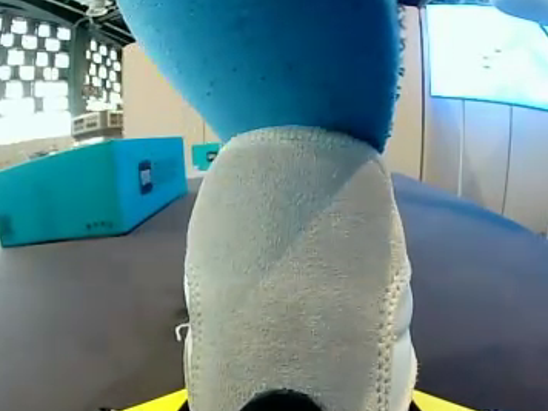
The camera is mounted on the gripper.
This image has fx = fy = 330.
Pixel (170,160) is how far from the camera?
a) 32.0 cm
b) 66.5 cm

b

Which of these is closer to the viewer: pixel (23,223) or pixel (259,253)?
a) pixel (23,223)
b) pixel (259,253)

b

For pixel (79,106) and pixel (525,220), which is farther from the camera?
a) pixel (525,220)
b) pixel (79,106)

b

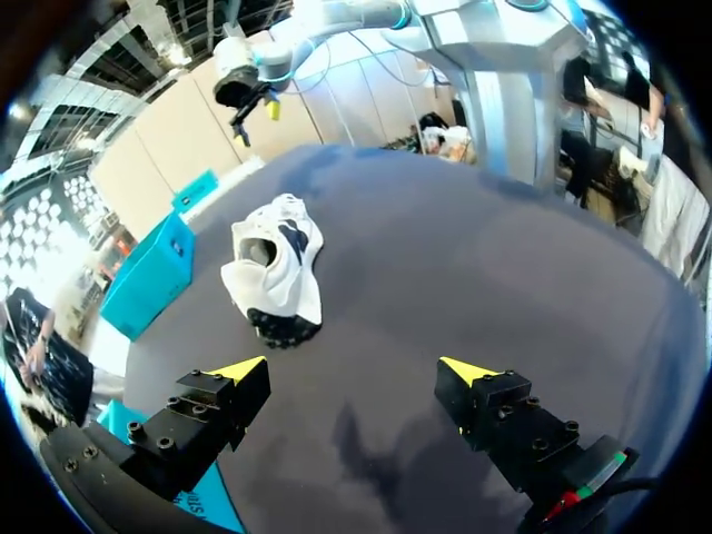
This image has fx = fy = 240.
Pixel (517,366) is how far from the camera?
a) 16.7 cm
b) 9.8 cm

a

Which of these is closer to the viewer: pixel (373,95) or pixel (448,221)?
a) pixel (373,95)
b) pixel (448,221)

b

For pixel (355,195) and pixel (170,193), which is farther from the camera?
a) pixel (355,195)
b) pixel (170,193)

b

